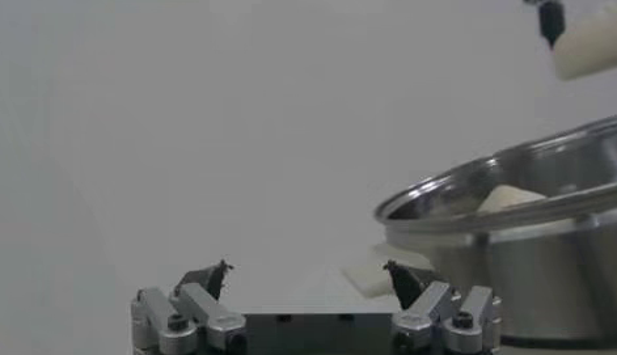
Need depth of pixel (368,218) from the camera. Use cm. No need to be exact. 66 centimeters.
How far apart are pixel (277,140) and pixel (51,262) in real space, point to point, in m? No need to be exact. The distance is about 0.37 meters.
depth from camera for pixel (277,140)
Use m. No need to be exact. I'd estimate 0.64 meters.
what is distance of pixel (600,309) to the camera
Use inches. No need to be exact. Looks like 9 inches.
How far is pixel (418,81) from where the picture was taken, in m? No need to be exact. About 0.66 meters.
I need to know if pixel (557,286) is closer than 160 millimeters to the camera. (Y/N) N.
